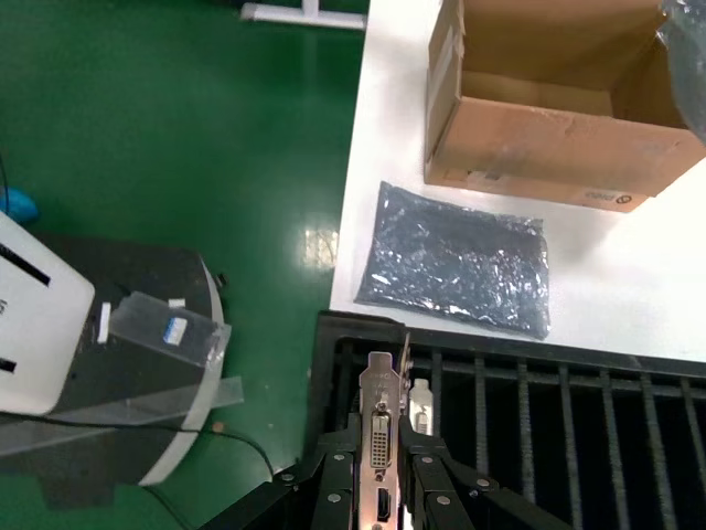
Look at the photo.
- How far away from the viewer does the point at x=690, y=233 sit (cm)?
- 61.8 cm
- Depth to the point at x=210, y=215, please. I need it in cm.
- 132.9 cm
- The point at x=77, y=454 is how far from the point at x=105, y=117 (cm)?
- 110.2 cm
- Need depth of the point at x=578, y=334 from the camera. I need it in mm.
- 540 mm
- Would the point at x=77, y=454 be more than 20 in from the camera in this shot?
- yes
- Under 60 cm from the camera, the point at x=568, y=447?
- yes
